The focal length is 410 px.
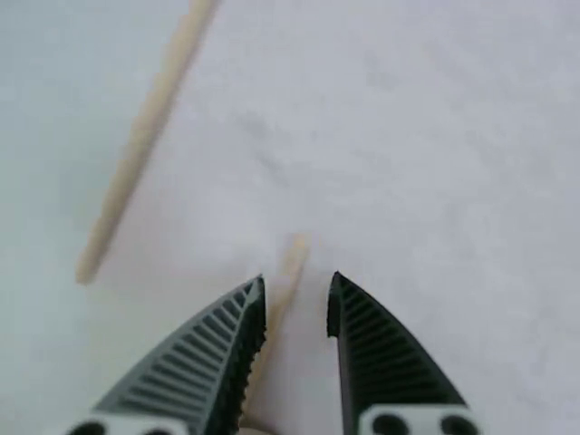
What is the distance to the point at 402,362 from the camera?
94 mm

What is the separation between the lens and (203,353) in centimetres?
9.8

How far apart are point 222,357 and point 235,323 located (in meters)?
0.014

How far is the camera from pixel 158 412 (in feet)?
0.271

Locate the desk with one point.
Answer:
(435, 137)

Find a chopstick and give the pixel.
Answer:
(289, 271)

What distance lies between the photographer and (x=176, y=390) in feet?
0.290

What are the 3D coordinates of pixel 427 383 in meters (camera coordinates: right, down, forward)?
(0.031, 0.037, 0.089)

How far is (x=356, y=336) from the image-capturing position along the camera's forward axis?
0.104m

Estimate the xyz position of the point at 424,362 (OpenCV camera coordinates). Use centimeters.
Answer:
(3.3, 3.4, 9.4)

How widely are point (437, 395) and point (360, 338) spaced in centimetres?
2.2

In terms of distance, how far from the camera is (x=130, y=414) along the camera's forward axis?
3.21 inches

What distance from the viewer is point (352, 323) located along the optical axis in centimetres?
10.9

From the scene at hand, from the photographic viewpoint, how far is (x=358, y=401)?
0.281 feet
